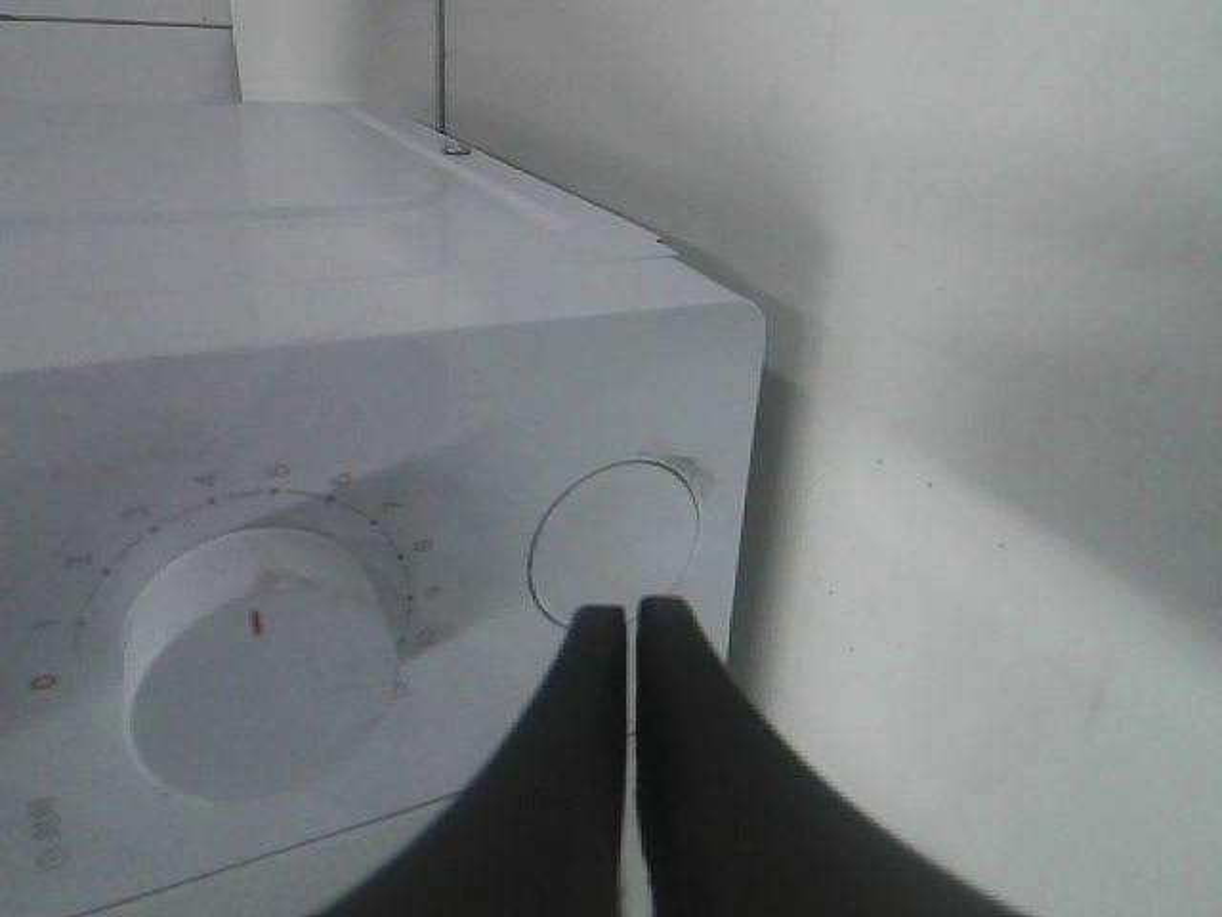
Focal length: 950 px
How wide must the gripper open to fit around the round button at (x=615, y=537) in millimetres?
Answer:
34 mm.
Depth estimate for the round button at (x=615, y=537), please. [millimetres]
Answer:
168 mm.
